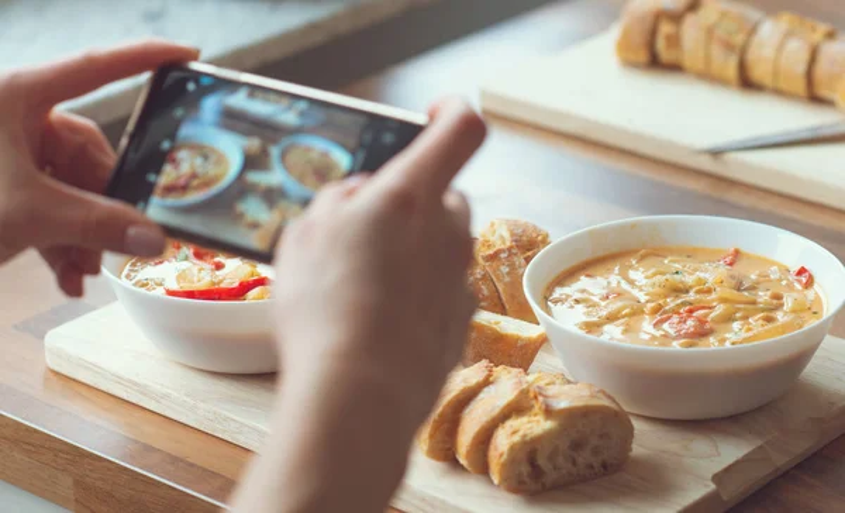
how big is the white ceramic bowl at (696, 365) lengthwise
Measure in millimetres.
Around 150 mm long.
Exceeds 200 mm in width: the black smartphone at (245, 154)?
Nope
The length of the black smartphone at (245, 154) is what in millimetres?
I make the black smartphone at (245, 154) about 143 mm.
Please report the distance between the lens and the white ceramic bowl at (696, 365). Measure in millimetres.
The white ceramic bowl at (696, 365) sits about 993 mm away.
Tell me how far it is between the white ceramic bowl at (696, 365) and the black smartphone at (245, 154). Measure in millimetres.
About 263 mm, straight-line.
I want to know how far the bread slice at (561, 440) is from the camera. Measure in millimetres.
Roughly 962 mm from the viewpoint.
